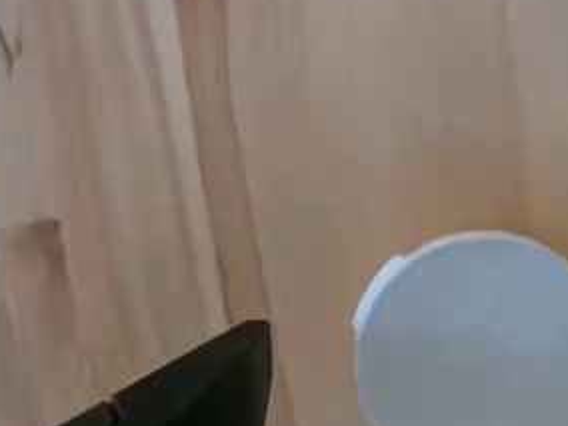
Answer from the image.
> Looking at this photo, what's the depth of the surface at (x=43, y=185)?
20.2 cm
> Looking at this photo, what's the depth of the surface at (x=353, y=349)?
18.5 cm
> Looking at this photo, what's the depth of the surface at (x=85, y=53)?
19.7 cm
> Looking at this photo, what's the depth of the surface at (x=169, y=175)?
19.4 cm
